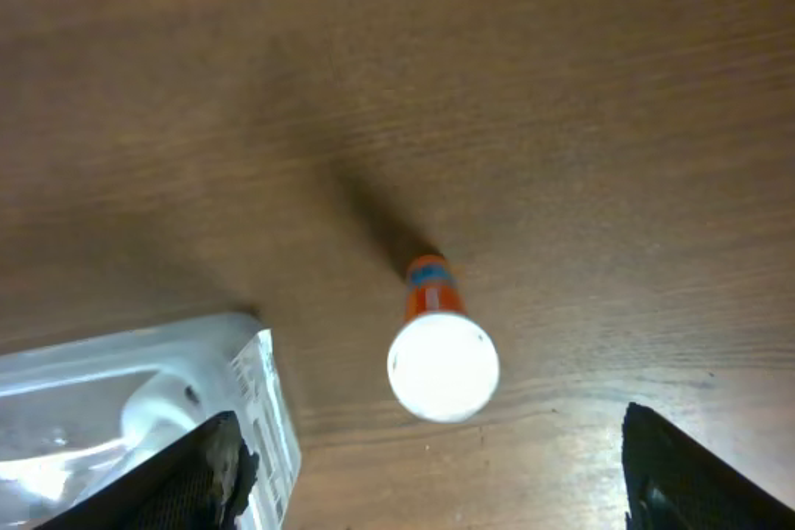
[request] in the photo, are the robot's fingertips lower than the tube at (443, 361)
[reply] yes
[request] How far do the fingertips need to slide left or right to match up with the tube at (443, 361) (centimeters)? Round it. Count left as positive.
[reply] -1
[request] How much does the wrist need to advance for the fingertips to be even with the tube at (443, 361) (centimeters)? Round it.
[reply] 5
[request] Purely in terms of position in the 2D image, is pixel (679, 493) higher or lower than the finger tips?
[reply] lower
